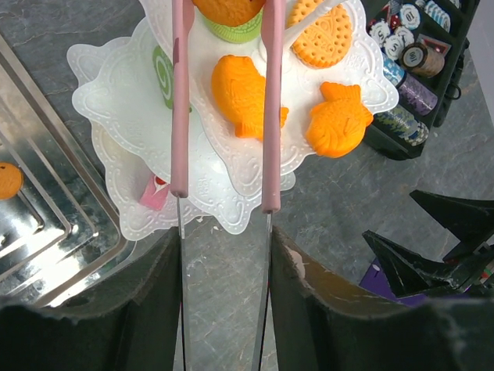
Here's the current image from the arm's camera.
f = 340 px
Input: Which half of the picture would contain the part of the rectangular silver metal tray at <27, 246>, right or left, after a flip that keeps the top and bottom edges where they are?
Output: Right
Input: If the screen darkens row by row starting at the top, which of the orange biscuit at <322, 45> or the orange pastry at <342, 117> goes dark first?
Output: The orange biscuit
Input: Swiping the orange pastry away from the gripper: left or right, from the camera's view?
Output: Right
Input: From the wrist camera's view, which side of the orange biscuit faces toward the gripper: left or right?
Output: Left
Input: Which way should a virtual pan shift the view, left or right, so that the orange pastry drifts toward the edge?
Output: Left
